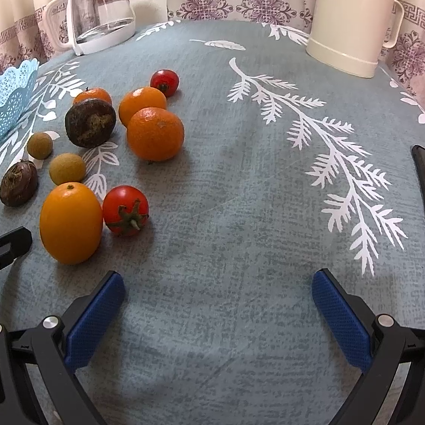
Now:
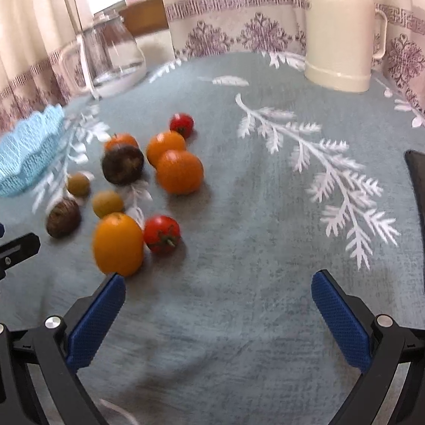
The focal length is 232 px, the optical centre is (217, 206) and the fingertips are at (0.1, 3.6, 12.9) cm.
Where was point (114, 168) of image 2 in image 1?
[80, 126]
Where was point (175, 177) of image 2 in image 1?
[149, 139]
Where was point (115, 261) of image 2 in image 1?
[66, 241]
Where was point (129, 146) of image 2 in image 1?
[99, 101]
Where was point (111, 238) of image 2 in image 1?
[61, 211]
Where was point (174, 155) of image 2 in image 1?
[150, 112]
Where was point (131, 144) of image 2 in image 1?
[103, 99]
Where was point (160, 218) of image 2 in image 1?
[125, 190]
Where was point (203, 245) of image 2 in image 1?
[176, 229]
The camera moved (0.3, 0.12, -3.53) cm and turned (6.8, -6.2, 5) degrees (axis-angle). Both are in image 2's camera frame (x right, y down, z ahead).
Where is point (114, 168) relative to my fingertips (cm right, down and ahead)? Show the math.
Match in image 1: (80, 126)
Lens distortion: too large to triangulate
Depth ≈ 20.0 cm
Right of the camera ≈ -9.7 cm
Down from the camera ≈ -3.6 cm
From the fingertips = (right, down, depth) - fingertips = (-9.7, -3.6, 20.0) - (0.1, 3.6, 12.9) = (-9.8, -7.2, 7.1) cm
Would closing now pinch that exact spot? no
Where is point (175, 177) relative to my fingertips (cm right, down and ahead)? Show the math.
Match in image 1: (149, 139)
Lens distortion: small
Corrected for the turn = (149, 139) rotated by (-6.8, 6.2, -5) degrees = (173, 174)
Parallax in y = 174 - 177 = -3 px, too small to triangulate
Depth ≈ 17.8 cm
Right of the camera = (x - centre x) × depth / focal length = (175 - 217) × 17.8 / 232 = -3.2 cm
Down from the camera = (y - centre y) × depth / focal length = (177 - 206) × 17.8 / 232 = -2.2 cm
From the fingertips = (right, down, depth) - fingertips = (-3.2, -2.2, 17.8) - (0.1, 3.6, 12.9) = (-3.3, -5.8, 4.9) cm
Would closing now pinch that exact spot? no
